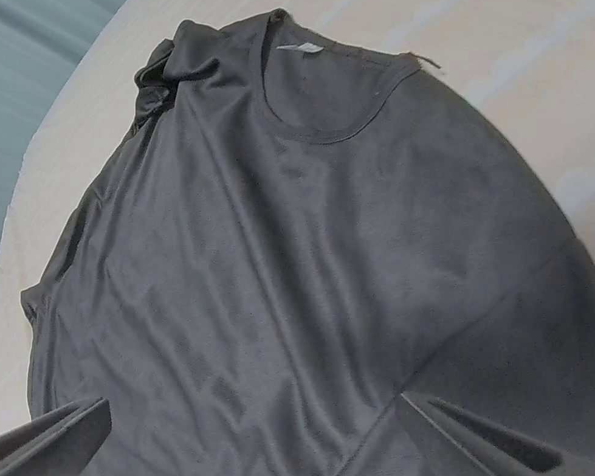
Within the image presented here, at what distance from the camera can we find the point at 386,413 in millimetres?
137

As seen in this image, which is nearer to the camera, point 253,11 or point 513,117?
point 513,117

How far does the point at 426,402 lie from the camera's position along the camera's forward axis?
0.086 meters

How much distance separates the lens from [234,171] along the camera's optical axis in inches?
9.14

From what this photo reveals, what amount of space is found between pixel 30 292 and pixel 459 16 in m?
0.666

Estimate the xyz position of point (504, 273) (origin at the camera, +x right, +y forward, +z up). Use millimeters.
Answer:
(94, 132, -15)

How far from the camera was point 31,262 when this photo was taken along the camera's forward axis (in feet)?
1.738

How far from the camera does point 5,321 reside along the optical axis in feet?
1.855

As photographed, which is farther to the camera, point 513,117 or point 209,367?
point 209,367

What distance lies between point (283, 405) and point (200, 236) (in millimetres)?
143

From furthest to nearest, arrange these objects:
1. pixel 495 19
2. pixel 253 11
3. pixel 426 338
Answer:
pixel 253 11 → pixel 495 19 → pixel 426 338

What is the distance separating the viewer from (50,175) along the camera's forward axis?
2.081ft

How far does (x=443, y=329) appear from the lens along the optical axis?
0.436 feet

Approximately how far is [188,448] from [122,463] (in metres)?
0.095

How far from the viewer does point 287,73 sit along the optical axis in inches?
9.70

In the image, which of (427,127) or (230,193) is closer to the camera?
(427,127)

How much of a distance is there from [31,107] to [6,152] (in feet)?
1.329

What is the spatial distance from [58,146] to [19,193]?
464 millimetres

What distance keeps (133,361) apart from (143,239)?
0.118 metres

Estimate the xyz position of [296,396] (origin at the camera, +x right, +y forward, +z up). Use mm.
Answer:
(2, 163, -87)

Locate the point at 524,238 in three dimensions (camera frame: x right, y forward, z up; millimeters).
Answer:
(104, 131, 0)

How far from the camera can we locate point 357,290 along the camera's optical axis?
16.4 cm

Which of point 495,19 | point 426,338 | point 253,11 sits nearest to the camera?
point 426,338
